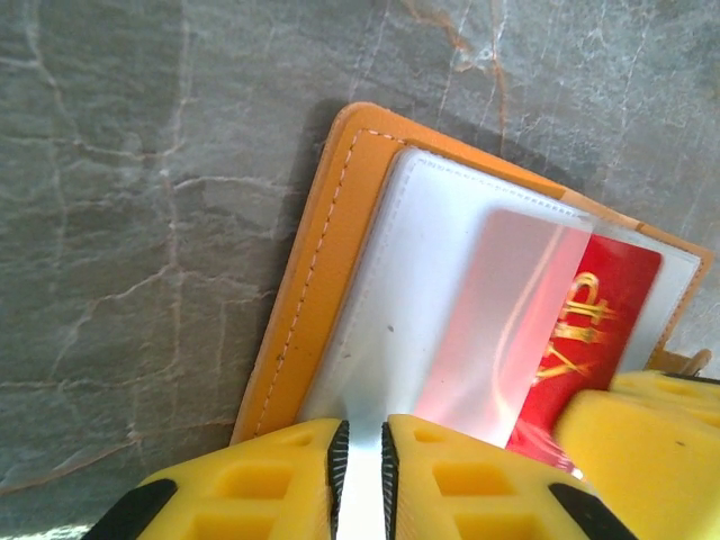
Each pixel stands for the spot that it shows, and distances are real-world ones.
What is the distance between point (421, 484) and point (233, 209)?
0.050 meters

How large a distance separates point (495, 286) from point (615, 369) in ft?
0.167

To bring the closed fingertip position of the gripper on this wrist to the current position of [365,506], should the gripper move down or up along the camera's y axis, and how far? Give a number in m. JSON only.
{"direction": "down", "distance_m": 0.019}

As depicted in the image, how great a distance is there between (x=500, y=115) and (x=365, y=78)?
3.3 centimetres

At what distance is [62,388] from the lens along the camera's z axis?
0.066 metres

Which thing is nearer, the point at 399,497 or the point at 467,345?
the point at 399,497

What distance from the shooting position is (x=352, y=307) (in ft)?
0.260

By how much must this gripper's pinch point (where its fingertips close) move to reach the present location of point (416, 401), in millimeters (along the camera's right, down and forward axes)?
(12, -7, 1)

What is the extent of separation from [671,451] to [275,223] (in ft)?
0.313

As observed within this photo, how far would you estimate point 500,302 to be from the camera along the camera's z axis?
0.094m

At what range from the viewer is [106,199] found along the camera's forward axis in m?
0.059

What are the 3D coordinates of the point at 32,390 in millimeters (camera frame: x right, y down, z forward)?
(-47, 17, 63)

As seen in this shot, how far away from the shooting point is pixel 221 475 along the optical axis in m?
0.068

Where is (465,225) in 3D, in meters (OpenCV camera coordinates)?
(0.021, -0.009, 0.083)

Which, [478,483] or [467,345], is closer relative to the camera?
[478,483]

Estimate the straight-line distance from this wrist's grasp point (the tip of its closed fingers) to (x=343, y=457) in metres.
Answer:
0.014

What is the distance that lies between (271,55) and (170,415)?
0.061m

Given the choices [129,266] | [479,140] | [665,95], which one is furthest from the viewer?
[665,95]

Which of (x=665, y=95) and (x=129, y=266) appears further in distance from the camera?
(x=665, y=95)

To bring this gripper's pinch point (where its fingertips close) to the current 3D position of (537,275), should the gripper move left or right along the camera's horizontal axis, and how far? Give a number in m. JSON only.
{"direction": "right", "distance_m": 0.039}

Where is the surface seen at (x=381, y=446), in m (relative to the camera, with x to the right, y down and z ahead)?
(0.006, 0.038, 0.095)

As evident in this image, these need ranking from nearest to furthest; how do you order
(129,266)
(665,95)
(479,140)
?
(129,266), (479,140), (665,95)

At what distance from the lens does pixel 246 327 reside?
7.8 cm

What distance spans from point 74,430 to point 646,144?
0.484ft

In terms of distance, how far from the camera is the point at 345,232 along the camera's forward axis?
0.075 meters

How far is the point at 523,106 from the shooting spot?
0.302 feet

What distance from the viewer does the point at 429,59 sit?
0.077m
